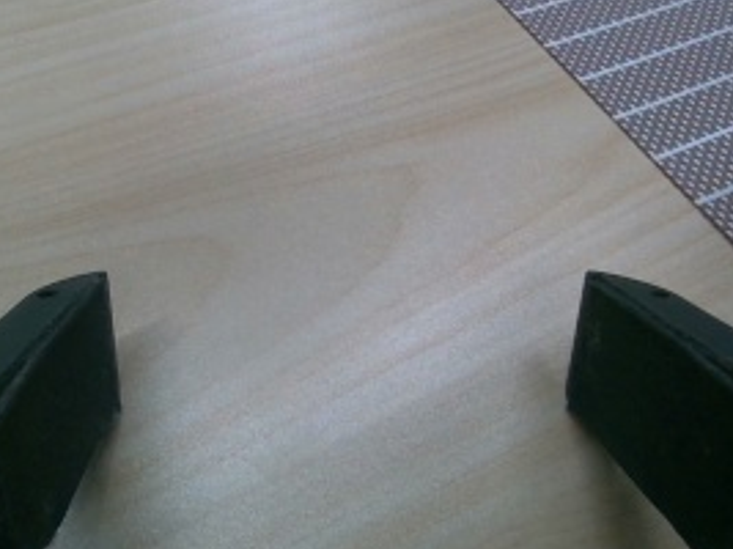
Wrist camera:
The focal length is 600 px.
**Question:** Depth of the spot at pixel column 728, row 410 from the viewer? In millimeters, please.
**Answer:** It's 65 mm away.

**Question:** Of the spot at pixel column 70, row 533 and the mat near column 723, row 91, which is a longer way from the camera?
**Answer:** My answer is the mat near column 723, row 91.

**Question:** What's the range from the camera to the spot at pixel column 682, row 308? In millimeters, please.
**Answer:** Roughly 79 mm from the viewpoint.

**Question:** How far apart are the spot at pixel column 70, row 533 and the spot at pixel column 6, row 122 in real space, point to point? In millimeters, please.
**Answer:** About 89 mm.

